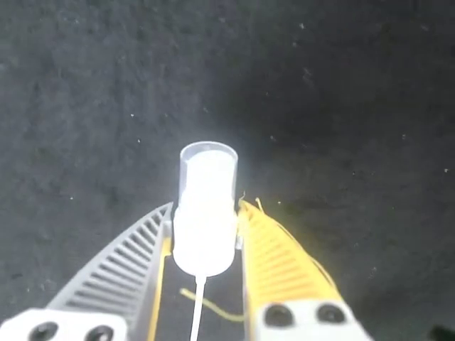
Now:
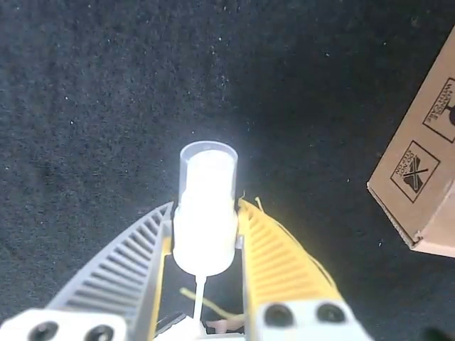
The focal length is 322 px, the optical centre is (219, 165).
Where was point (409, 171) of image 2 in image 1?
out of view
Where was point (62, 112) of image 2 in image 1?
[126, 132]
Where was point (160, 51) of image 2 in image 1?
[234, 48]
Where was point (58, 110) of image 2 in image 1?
[123, 130]
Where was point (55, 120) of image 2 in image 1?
[120, 141]
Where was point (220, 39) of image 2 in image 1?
[303, 25]
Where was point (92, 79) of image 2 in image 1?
[158, 91]
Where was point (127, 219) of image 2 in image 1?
hidden
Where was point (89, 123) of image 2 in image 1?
[157, 140]
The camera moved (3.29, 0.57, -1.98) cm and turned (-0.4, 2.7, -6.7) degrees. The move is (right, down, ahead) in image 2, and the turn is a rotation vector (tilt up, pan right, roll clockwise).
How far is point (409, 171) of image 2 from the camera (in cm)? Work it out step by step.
Same point in image 1: out of view, so can't triangulate
Depth by eye ≈ 15.8 cm
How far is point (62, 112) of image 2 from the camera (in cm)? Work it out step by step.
Same point in image 1: (126, 132)
Lens distortion: small
Without the rotation = (126, 132) rotated by (0.4, -2.7, 6.7) degrees = (114, 118)
Shift in x = 114 - 62 = 52 px
Pixels from centre = 114 - 219 = -105 px
Depth = (focal length · move right - pixels from centre · move ahead) / shift = (322 · 3.29 - (-105) · (-1.98)) / 52 = (1059.38 - 207.9) / 52 = 851.48 / 52 = 16.4 cm
